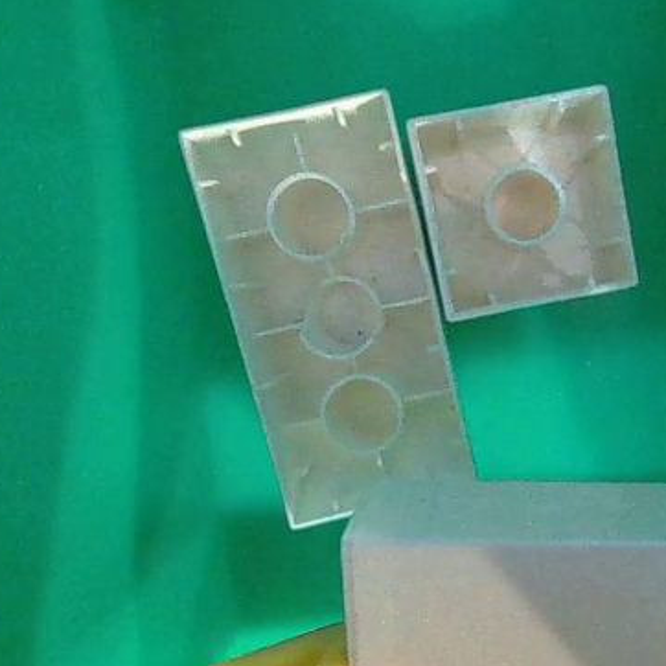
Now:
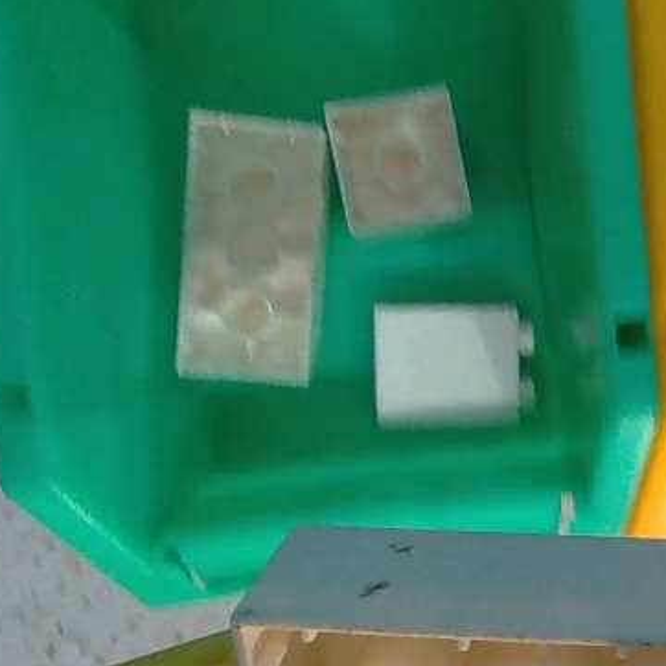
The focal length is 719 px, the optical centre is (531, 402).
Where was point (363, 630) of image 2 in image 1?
moved
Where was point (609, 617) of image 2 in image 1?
moved
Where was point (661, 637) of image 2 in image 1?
moved
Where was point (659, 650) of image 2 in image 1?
moved
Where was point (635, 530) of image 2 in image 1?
out of view
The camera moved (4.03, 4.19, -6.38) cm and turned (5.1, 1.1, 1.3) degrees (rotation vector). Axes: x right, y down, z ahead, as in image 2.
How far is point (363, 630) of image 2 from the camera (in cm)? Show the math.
Match in image 1: it moved, so can't triangulate
Depth by eye ≈ 7.4 cm
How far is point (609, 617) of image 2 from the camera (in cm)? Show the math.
Match in image 1: it moved, so can't triangulate
Depth by eye ≈ 7.6 cm
